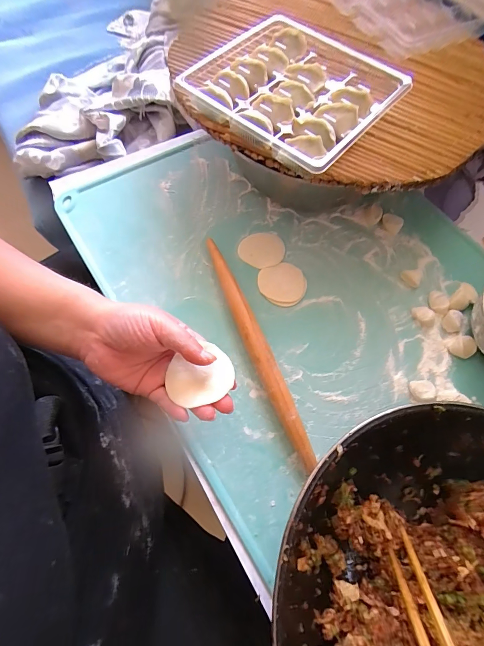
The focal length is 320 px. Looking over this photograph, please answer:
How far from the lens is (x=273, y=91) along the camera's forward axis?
0.37m

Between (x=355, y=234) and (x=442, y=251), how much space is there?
0.420ft

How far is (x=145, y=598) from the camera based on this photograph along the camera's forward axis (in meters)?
0.29

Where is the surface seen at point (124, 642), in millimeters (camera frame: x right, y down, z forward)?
(-97, 264, 265)

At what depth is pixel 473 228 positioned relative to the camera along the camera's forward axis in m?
0.49

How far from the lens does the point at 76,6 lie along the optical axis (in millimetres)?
909

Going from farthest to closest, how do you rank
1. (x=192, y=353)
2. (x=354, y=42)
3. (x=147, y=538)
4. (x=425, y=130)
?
1. (x=354, y=42)
2. (x=425, y=130)
3. (x=147, y=538)
4. (x=192, y=353)

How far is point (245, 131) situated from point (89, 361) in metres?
0.28

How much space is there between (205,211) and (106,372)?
302 millimetres

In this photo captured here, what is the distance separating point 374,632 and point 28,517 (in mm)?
290

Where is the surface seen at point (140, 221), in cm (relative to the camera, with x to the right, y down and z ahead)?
(-14.7, -14.7, 46.2)

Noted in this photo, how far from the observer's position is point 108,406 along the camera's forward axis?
1.081 feet

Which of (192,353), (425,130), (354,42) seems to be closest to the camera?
(192,353)

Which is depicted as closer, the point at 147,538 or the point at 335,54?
the point at 147,538

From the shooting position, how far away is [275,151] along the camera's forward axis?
347 millimetres

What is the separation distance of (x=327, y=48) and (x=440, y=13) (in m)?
0.24

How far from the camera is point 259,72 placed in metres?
0.38

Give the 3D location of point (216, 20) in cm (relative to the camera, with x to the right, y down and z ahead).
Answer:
(-3.7, -44.8, 47.5)

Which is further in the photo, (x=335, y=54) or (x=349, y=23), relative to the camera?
(x=349, y=23)

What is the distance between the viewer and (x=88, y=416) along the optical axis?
30.2 cm

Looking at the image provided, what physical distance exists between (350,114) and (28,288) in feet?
1.22

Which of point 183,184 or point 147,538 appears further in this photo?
point 183,184

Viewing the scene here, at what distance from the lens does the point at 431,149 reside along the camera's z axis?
1.235 ft
